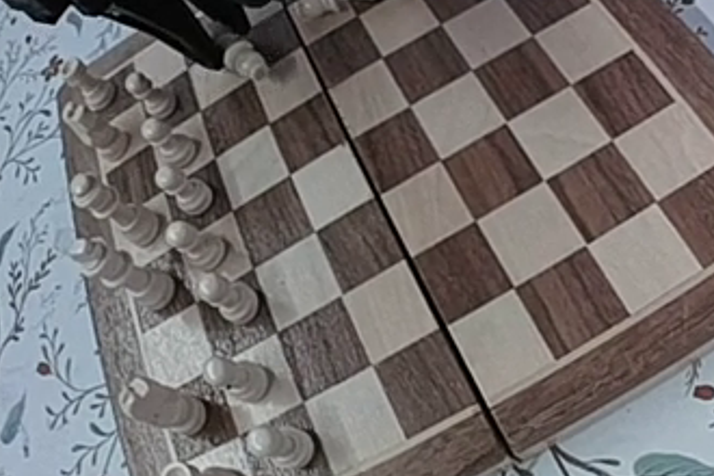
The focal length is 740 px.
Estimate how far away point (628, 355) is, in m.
0.232
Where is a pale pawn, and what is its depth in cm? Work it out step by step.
Position in the image: (204, 249)
Opposite edges: (166, 236), (224, 260)
Size in pixels = sqrt((224 - 166)**2 + (260 - 236)**2) = 63 px
Real size ~ 2.6 cm
Depth = focal length * real size / size in pixels = 740 * 2.6 / 63 = 30.5 cm
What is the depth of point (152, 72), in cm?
36.8
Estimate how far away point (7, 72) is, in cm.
46.0
